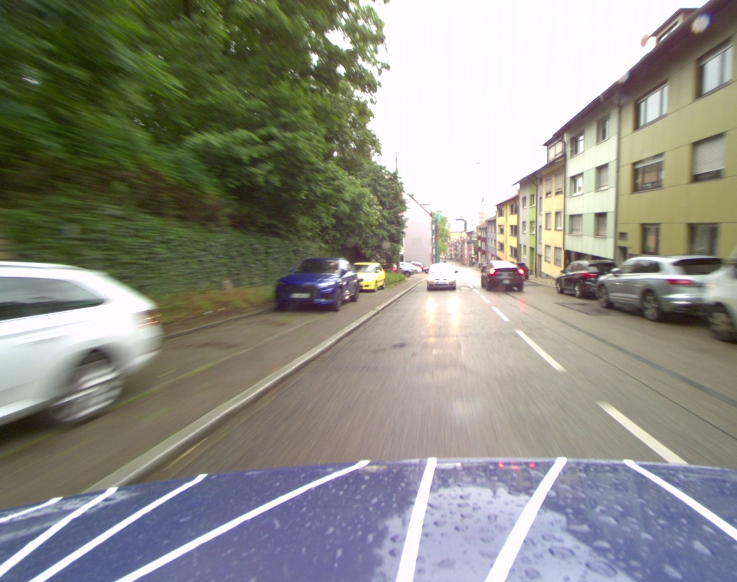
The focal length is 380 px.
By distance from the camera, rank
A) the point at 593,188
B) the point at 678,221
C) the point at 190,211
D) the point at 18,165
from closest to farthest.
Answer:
1. the point at 18,165
2. the point at 190,211
3. the point at 678,221
4. the point at 593,188

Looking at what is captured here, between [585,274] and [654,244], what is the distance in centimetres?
394

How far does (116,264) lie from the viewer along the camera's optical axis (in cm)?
865

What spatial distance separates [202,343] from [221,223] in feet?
16.9

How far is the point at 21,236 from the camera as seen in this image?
281 inches

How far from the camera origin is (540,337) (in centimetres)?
790

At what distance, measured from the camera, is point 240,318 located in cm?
1105

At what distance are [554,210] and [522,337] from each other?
961 inches

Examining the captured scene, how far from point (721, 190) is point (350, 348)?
476 inches

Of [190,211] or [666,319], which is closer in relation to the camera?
[666,319]

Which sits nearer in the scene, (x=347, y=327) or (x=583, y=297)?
(x=347, y=327)

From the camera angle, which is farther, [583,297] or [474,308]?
[583,297]

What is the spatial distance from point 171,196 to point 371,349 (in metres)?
6.20

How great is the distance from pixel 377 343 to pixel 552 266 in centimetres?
2583

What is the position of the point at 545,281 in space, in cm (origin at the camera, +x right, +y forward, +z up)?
(1373, 2757, 73)

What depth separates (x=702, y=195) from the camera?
1087 cm

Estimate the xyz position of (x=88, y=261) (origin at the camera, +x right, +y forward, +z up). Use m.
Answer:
(-5.05, 8.10, 0.58)

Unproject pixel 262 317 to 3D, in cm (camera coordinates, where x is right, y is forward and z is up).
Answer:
(-285, 1162, -71)

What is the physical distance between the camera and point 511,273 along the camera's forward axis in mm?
17190

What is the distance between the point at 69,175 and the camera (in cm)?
760

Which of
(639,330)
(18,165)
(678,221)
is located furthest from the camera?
(678,221)

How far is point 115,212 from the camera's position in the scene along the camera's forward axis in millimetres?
8760

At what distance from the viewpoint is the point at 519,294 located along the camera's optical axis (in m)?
17.6
